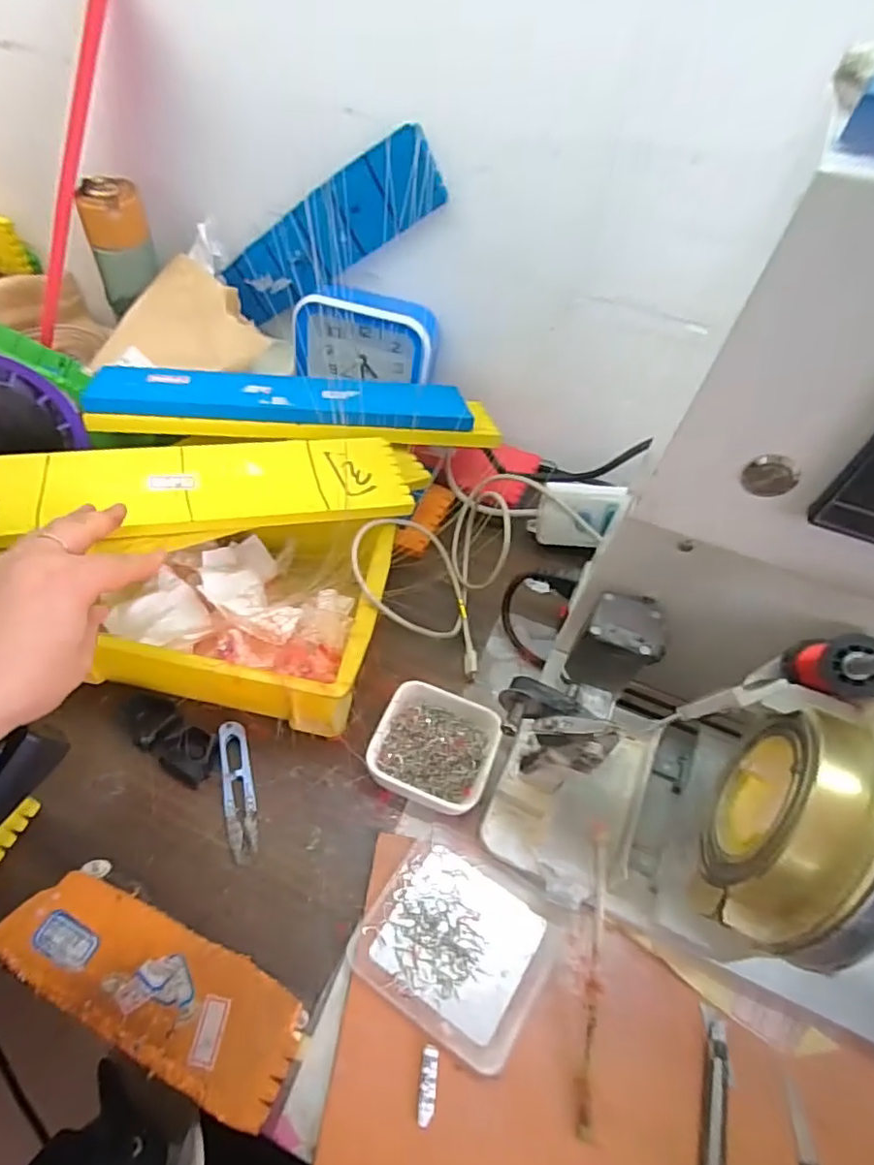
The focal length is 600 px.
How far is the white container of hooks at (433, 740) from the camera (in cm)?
43.2
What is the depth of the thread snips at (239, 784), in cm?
42.4
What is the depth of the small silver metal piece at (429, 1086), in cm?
33.0
